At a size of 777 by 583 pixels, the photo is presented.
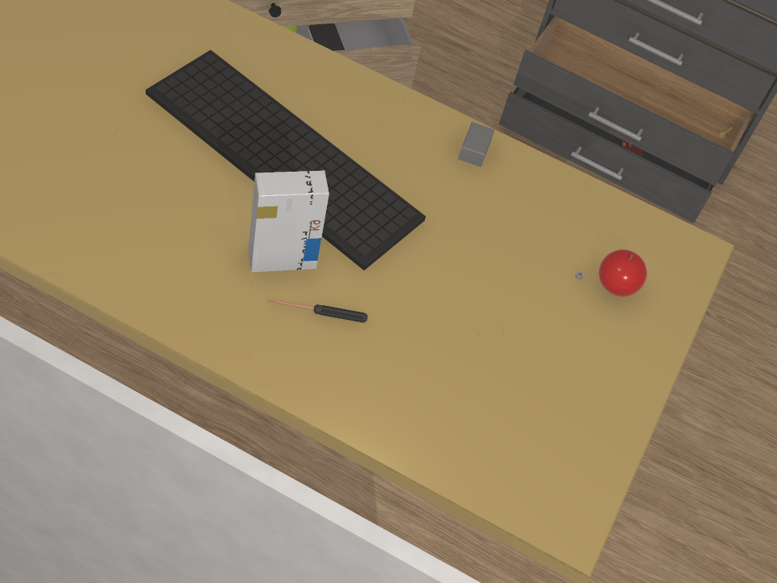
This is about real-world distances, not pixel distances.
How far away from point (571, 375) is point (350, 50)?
1336mm

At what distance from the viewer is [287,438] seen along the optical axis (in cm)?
240.2

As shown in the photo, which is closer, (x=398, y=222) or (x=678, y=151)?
(x=398, y=222)

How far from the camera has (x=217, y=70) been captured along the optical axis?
1.748 metres

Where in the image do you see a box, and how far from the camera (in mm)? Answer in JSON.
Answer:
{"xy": [287, 220], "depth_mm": 1484}

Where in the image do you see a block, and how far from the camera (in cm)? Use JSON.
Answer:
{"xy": [476, 144], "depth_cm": 172.3}

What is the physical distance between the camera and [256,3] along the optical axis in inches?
101.30

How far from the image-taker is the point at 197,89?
5.635ft

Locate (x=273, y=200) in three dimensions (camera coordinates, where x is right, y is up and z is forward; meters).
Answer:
(-0.142, 0.113, 1.446)

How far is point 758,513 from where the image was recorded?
2.470 meters

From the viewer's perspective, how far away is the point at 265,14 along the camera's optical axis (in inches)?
102.54

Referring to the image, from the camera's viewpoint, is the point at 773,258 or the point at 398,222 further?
the point at 773,258

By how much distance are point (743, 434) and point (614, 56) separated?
1.018m

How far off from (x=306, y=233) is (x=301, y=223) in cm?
2.4

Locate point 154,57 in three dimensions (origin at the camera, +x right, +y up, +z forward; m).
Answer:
(-0.353, 0.353, 1.765)

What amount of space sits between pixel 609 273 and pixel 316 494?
2.011 feet

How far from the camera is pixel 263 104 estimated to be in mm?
1720

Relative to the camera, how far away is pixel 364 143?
1729mm

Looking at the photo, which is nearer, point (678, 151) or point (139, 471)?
point (139, 471)
